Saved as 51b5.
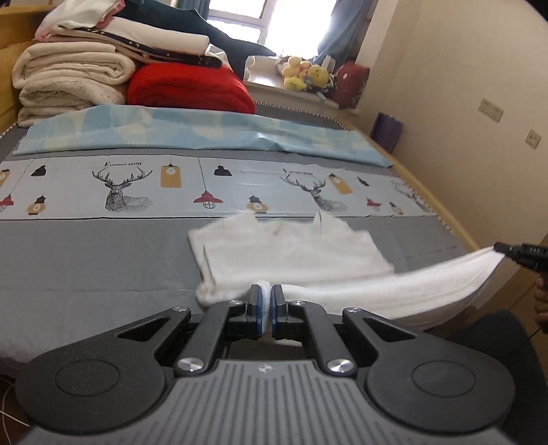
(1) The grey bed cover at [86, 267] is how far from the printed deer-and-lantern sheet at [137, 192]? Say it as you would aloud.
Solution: Eleven inches.
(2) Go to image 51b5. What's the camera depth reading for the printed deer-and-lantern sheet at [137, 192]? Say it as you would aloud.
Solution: Twenty-five inches.
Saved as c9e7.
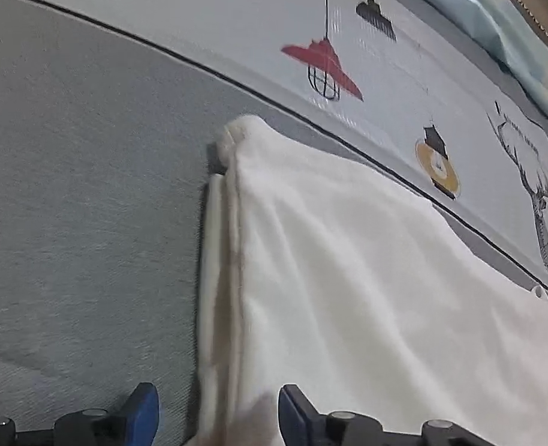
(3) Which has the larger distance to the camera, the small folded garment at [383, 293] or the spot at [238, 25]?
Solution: The spot at [238, 25].
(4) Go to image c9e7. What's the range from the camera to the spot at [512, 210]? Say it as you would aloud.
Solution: Nineteen inches.
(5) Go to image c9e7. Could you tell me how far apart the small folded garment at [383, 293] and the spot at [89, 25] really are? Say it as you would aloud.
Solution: Nine inches.
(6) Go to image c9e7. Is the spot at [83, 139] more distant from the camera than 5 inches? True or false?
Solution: True.
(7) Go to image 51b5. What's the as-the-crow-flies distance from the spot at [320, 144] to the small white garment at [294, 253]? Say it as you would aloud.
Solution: Thirty-three inches.
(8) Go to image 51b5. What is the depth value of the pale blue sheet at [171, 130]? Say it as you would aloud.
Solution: Thirty-five inches.
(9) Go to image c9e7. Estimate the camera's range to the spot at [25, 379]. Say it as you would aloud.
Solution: Six inches.
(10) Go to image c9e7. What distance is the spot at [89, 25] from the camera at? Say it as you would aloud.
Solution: Ten inches.
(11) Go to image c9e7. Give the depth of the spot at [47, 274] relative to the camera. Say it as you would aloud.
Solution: Seven inches.
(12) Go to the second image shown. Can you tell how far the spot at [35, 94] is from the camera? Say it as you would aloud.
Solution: Eight inches.
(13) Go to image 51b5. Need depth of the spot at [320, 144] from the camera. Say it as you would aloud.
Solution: Forty-nine inches.
